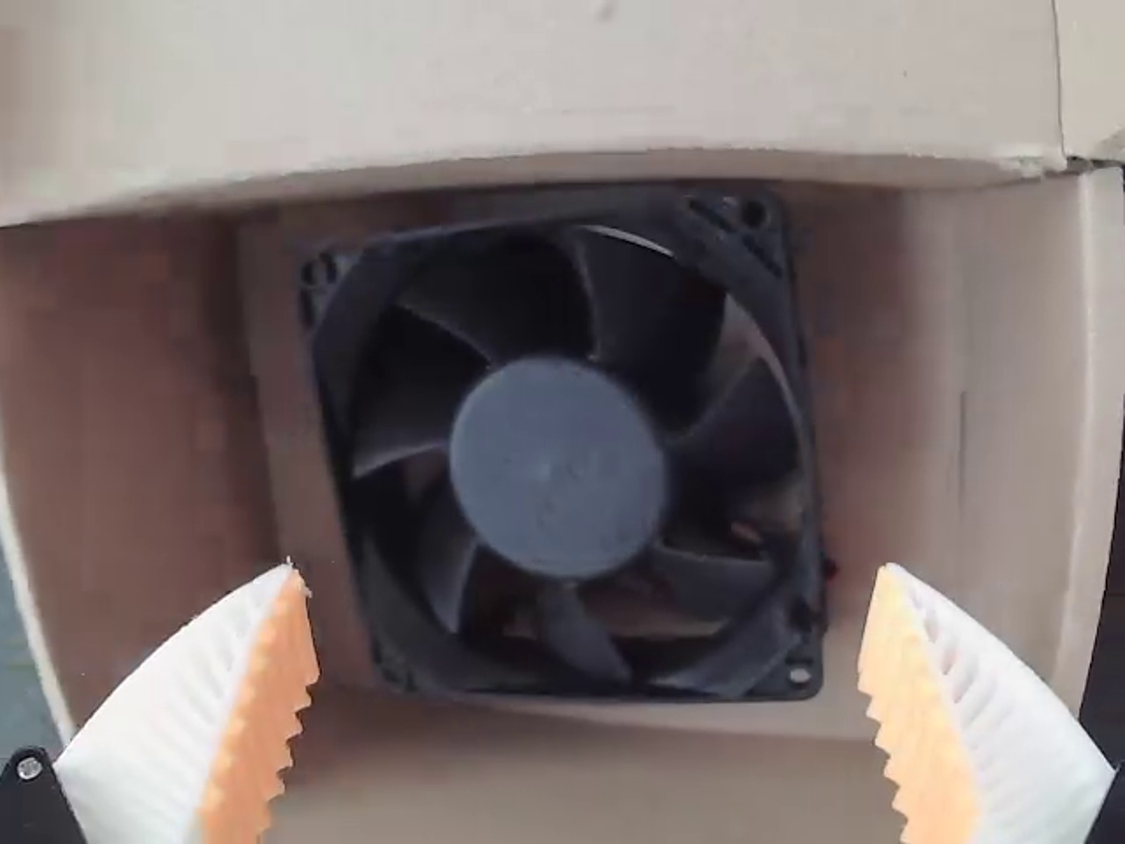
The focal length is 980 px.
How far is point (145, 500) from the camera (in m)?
0.18
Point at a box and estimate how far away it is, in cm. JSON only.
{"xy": [197, 364], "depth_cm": 20.2}
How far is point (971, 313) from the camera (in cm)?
17.4
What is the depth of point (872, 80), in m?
0.09
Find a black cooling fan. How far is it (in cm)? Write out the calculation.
Position in the image: (565, 403)
Endpoints: (536, 221), (607, 697)
Size in the image = √((607 − 536)² + (697 − 221)²) = 481 px
Actual size ≈ 9.4 cm
Depth = focal length × actual size ÷ size in the image = 980 × 9.4 ÷ 481 = 19.2 cm
